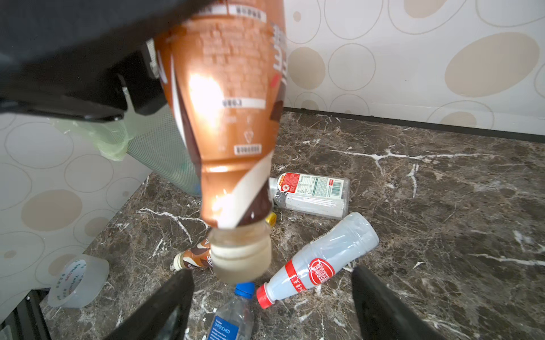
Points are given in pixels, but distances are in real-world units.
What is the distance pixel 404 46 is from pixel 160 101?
0.44 meters

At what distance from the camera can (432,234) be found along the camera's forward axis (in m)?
0.30

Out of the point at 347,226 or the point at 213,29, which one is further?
the point at 347,226

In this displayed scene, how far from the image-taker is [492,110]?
0.36 meters

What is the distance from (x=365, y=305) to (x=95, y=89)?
14.6 centimetres

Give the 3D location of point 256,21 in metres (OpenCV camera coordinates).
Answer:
(-0.006, -0.052, 0.073)

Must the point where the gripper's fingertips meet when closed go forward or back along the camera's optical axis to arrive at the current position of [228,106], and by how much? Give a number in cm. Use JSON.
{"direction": "back", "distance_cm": 2.1}

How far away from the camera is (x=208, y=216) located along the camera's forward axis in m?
0.09

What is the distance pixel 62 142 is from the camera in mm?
479

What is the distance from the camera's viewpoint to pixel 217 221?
8.6cm

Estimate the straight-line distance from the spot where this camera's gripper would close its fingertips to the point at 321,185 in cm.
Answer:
25.6

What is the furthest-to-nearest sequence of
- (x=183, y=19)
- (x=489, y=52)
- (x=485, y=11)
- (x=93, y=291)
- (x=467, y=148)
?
(x=93, y=291) > (x=467, y=148) > (x=489, y=52) > (x=485, y=11) > (x=183, y=19)

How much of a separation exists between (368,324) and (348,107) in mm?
508

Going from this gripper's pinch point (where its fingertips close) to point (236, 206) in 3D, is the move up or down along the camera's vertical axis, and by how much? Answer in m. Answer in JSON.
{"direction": "up", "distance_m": 0.035}

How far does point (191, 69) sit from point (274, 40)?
0.04 meters

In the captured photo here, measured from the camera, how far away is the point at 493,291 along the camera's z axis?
0.805 feet

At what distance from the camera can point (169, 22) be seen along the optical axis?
63mm

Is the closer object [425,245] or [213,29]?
[213,29]

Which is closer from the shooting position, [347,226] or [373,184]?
[347,226]

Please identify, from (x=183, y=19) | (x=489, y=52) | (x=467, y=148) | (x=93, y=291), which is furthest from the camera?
(x=93, y=291)

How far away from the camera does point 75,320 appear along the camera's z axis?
1.333ft

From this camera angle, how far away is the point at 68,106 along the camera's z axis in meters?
0.07

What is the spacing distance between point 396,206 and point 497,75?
268 millimetres

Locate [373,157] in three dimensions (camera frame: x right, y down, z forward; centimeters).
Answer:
(21.6, -2.3, 40.3)

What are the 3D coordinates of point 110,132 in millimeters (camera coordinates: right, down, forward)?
(-239, -50, 282)

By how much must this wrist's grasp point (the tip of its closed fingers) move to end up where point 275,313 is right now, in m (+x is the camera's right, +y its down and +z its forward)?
(0.006, 0.165, 0.209)

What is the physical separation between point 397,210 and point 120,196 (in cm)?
75.9
